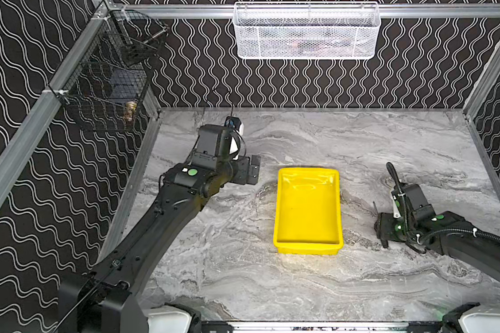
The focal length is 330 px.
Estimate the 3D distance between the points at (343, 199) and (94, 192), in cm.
70.8
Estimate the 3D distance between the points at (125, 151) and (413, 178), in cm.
93.7
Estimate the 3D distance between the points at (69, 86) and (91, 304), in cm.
50.4
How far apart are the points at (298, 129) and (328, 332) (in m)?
0.640
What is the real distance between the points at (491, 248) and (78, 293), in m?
0.600
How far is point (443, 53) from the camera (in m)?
1.087
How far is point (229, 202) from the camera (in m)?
0.991
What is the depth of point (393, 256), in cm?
89.2
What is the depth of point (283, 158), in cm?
109.1
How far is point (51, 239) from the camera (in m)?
0.749
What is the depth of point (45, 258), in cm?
72.8
